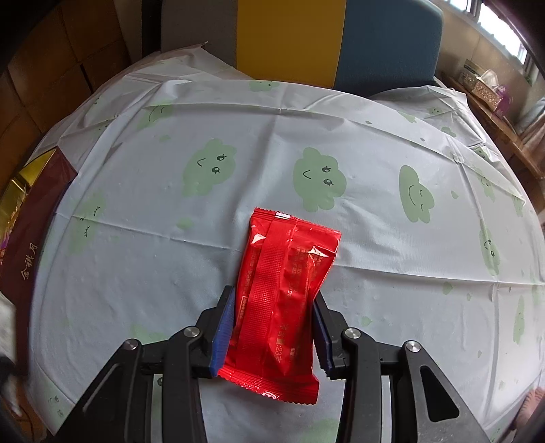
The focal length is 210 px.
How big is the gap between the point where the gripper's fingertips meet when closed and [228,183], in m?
0.092

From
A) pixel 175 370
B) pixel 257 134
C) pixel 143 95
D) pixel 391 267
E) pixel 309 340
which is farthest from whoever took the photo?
pixel 143 95

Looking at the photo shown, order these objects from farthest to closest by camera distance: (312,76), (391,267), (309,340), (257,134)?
(312,76) → (257,134) → (391,267) → (309,340)

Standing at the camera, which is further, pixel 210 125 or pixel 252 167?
pixel 210 125

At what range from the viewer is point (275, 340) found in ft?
0.326

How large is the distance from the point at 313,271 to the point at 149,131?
0.229 metres

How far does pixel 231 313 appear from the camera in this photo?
102mm

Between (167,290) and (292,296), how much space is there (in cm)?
8.0

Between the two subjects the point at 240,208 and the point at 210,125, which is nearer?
the point at 240,208

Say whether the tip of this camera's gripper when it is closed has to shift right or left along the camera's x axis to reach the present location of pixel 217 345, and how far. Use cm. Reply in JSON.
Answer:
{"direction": "left", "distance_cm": 2.3}

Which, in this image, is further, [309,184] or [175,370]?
[309,184]

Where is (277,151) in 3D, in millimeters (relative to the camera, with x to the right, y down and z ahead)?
(5, -76, 174)

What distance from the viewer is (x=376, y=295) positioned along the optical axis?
12.4cm

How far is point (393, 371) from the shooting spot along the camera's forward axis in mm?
63

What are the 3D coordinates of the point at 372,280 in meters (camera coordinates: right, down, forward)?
(0.068, 0.029, 0.128)

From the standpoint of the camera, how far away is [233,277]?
12.7 centimetres

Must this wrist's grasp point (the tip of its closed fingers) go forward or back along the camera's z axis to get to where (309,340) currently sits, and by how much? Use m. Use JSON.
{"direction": "back", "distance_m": 0.029}

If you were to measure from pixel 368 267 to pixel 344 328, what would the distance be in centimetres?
6.3

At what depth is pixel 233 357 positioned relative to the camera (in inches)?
3.84

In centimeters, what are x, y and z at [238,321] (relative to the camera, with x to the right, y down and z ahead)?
(-1.7, 4.4, 10.4)

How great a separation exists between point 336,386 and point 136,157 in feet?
0.847

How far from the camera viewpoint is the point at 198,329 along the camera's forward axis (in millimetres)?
78

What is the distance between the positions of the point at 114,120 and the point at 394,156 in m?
0.370

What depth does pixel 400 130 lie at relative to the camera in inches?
7.96

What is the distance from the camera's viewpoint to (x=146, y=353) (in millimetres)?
64

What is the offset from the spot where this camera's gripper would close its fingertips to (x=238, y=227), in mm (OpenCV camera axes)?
(-24, -43, 13)

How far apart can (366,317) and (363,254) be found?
4.4 centimetres
